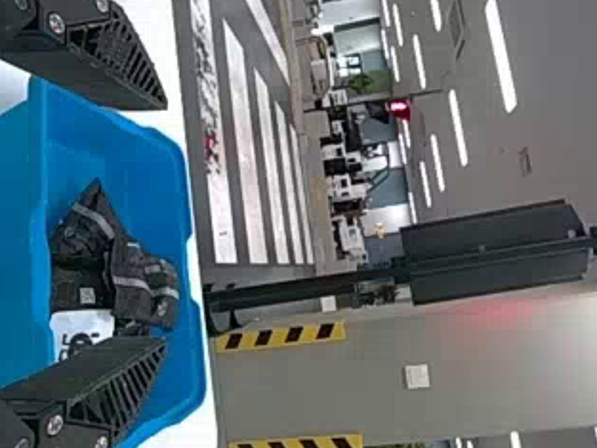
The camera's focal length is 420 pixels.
- i need the depth for the packets at (132,281)
A) 0.70 metres
B) 0.40 metres
- B
- Relative to the camera, is the bin at (10,231) farther off than pixel (351,193)?
A) No
B) Yes
- A
- So how far is the packets at (132,281) from the bin at (10,231)?
A) 0.22 metres
B) 0.11 metres
- B
- In this picture, how far from the camera is pixel (208,277)?
A) 4.62 metres
B) 2.66 metres
- B
- Give me the range from the camera to pixel (390,170).
A) 8.54 metres
B) 18.17 metres
- A
- What distance is pixel (485,67) from the camera at?
A) 5.01 metres
B) 3.48 metres
- A
- Has pixel (409,431) got more than 1 metre of space between it and the camera?
A) Yes
B) No
- A
- Say how far pixel (390,170) is from pixel (485,67).
A) 1.95 metres
B) 3.65 metres
C) 1.04 metres
- B
